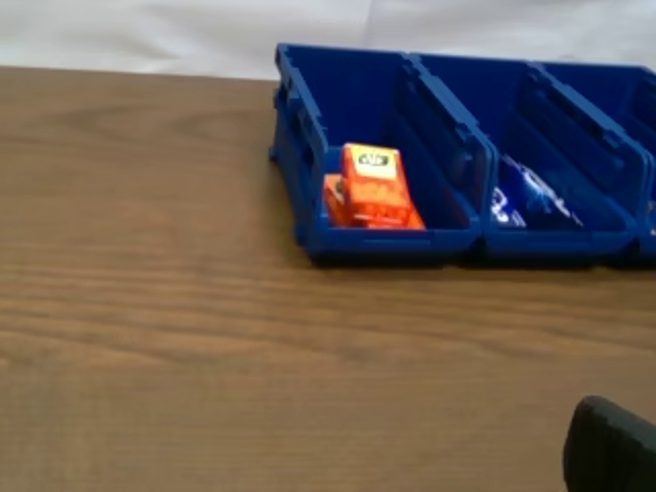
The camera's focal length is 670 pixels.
How far left or right should I steer the arm to line up with the tray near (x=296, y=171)? In cm, please. Tell me briefly. Answer: Close to 2.1 cm to the right.
how much distance between gripper fingers and the orange candy
In cm, please. Tell me briefly. Answer: 31.2 cm in a straight line.
How much more forward travel do the fingers need to be level with the tray? In cm, please. Tell me briefly. Answer: 31.8 cm along the approach axis.
